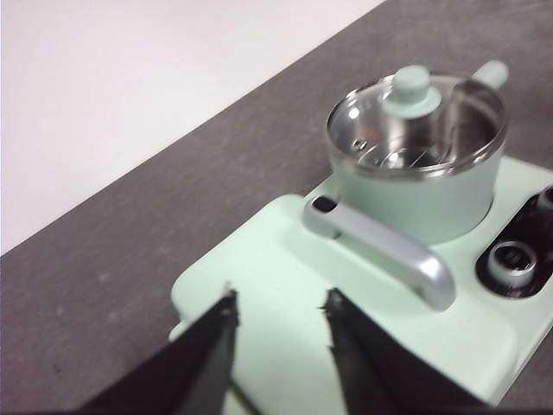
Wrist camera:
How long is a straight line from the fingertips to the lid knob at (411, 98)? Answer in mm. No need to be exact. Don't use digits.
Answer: Two hundred sixty-six millimetres.
